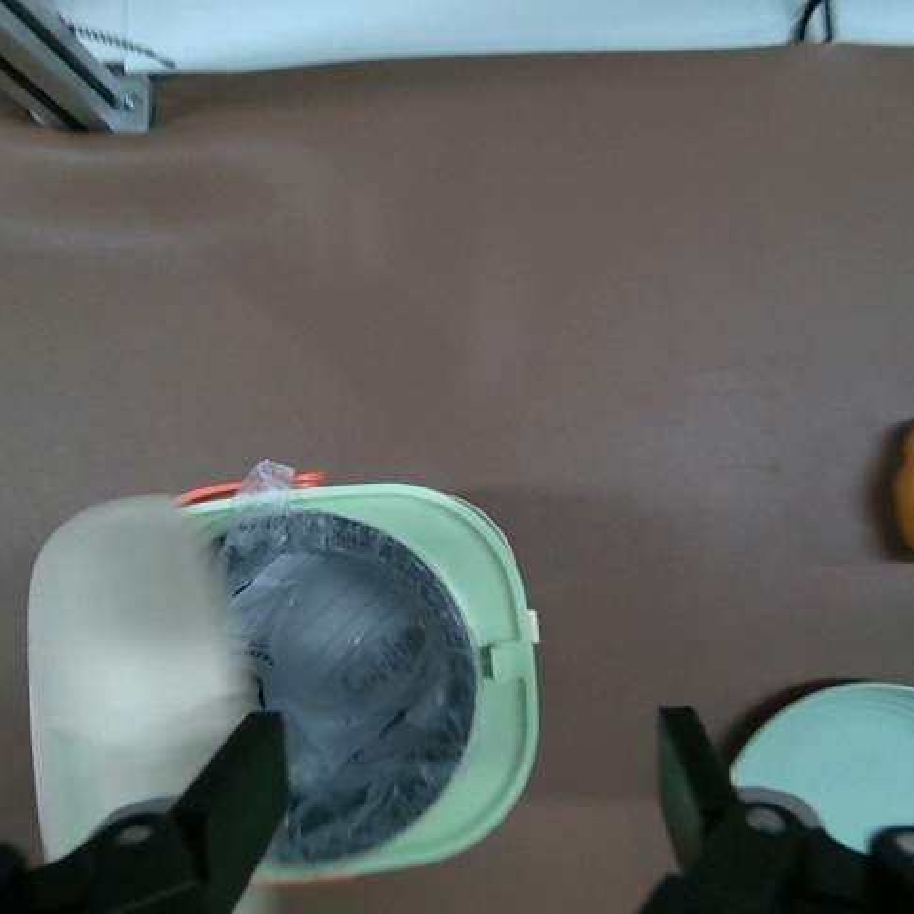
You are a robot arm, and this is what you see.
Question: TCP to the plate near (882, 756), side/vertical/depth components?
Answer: 9.1 inches to the right, 6.7 inches down, 11.1 inches forward

